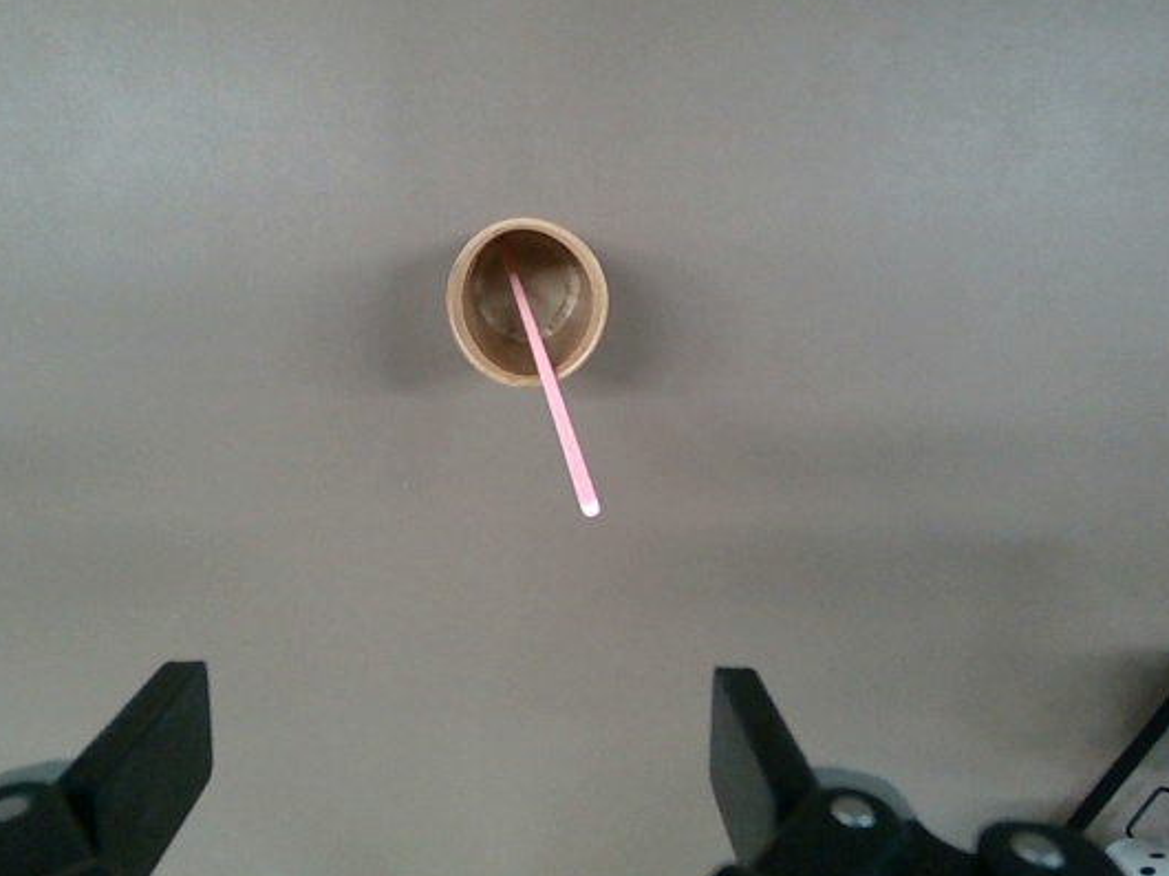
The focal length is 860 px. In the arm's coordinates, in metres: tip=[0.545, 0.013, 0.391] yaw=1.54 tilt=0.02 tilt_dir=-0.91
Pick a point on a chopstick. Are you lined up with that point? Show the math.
Chopstick: at (556, 407)
Where the gripper would land: (512, 388)
Gap right in the image: about 0.024 m
Gap up in the image: about 0.015 m, ignoring height (the point only appears below the landing spot because of the viewpoint)
Image right, in the arm's axes = (cos(yaw), sin(yaw)) = (cos(1.54), sin(1.54)) = (0.031, 1.000)
Image up, in the arm's axes = (-sin(yaw), cos(yaw)) = (-1.000, 0.031)
Move = gap right * image right + gap up * image up = 0.024 * (0.031, 1.000) + 0.015 * (-1.000, 0.031) = (-0.014, 0.024) m
Goal = tip + move = (0.545, 0.013) + (-0.014, 0.024) = (0.531, 0.037) m
Length of the move = sqrt((-0.014)^2 + 0.024^2) = 0.028 m
Lined up (within 0.02 m)? 0.028 >= 0.02, so no
